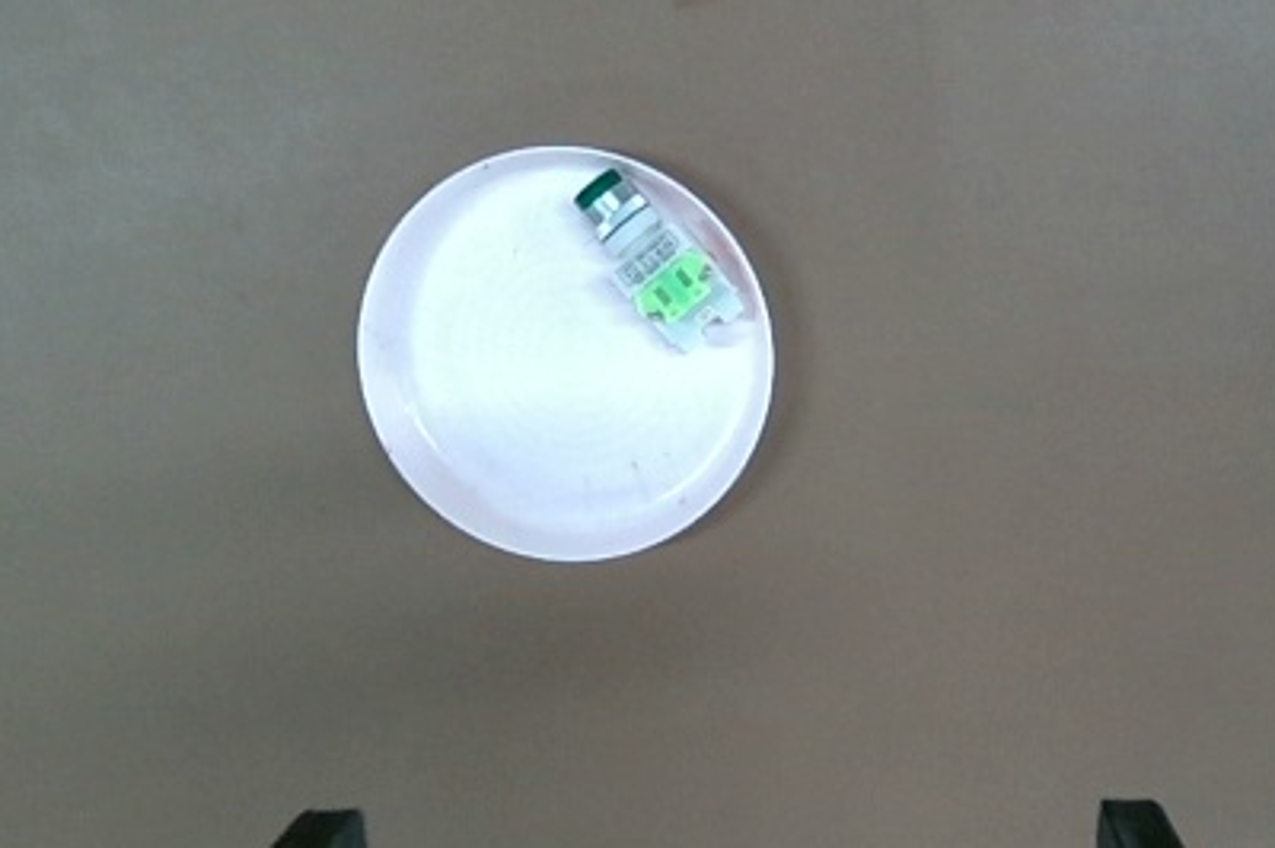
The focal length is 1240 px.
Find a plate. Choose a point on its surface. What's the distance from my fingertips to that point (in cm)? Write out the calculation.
Where the fingertips would meet: pixel (742, 831), depth ≈ 16.4 cm
Plate: pixel (537, 412), depth ≈ 56.4 cm
Forward = object depth − fingertip depth = 56.4 − 16.4 = 40.0 cm
Right of the fingertips ≈ -11.9 cm
Down from the fingertips ≈ -4.0 cm
Straight-line distance = √(forward² + right² + down²) = √(40.0² + (-11.9)² + (-4.0)²) = 41.9 cm
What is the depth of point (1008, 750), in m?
0.582
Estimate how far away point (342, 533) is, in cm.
57.9
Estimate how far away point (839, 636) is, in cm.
57.7
